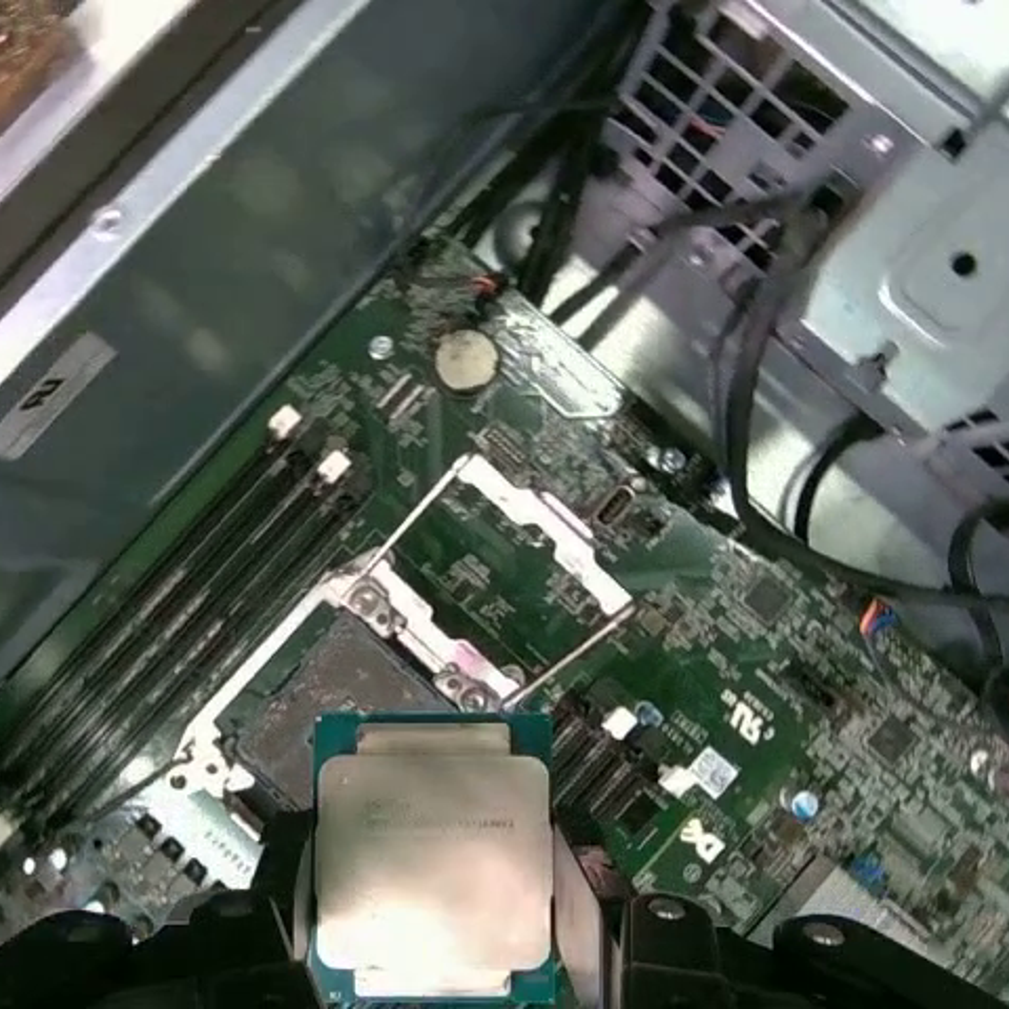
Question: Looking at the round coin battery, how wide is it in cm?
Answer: around 2.1 centimetres

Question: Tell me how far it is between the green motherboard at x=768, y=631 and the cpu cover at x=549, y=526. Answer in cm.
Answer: around 7.7 centimetres

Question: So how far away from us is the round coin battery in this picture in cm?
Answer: around 26.7 centimetres

